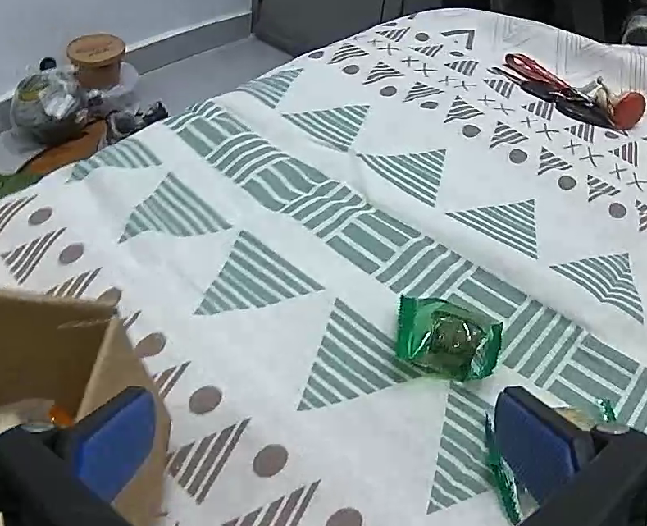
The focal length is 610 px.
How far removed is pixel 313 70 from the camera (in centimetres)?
55.6

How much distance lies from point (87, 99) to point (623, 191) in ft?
3.700

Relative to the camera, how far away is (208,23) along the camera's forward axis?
5.216 feet

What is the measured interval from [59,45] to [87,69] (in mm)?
150

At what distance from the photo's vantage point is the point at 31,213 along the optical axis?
1.266 feet

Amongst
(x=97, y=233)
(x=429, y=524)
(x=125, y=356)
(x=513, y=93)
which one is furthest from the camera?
(x=513, y=93)

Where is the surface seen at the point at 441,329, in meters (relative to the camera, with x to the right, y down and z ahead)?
(0.061, 0.035, 0.312)

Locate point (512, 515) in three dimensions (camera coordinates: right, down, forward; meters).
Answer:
(0.088, 0.118, 0.257)

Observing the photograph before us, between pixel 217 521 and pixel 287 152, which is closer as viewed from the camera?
pixel 217 521

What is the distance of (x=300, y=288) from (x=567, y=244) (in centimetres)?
19.1

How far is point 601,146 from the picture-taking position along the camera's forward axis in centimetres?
51.0

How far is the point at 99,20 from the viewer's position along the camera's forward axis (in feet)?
4.375

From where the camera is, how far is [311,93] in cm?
52.7

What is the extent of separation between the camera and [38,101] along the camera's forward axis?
1.153 metres

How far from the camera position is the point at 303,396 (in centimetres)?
31.1

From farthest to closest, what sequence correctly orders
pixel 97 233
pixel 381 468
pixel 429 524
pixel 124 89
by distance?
1. pixel 124 89
2. pixel 97 233
3. pixel 381 468
4. pixel 429 524

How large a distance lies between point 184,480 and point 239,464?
28 mm

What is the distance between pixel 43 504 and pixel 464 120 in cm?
49.5

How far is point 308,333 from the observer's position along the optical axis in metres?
0.341

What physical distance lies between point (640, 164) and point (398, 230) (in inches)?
10.21

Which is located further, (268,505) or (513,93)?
(513,93)

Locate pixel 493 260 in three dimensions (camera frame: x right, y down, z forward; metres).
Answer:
(0.111, -0.001, 0.388)
